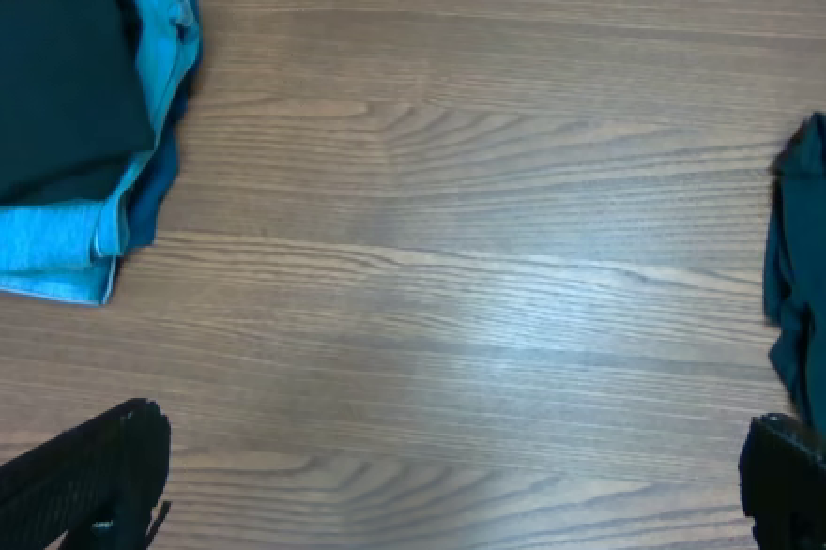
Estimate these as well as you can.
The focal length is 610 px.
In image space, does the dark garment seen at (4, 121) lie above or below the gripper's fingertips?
Above
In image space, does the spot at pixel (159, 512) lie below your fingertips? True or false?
True
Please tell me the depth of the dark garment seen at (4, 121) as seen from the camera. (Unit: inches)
Roughly 15.6 inches
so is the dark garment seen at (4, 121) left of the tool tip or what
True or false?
True
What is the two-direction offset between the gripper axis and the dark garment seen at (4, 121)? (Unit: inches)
11.8 inches left, then 1.8 inches down
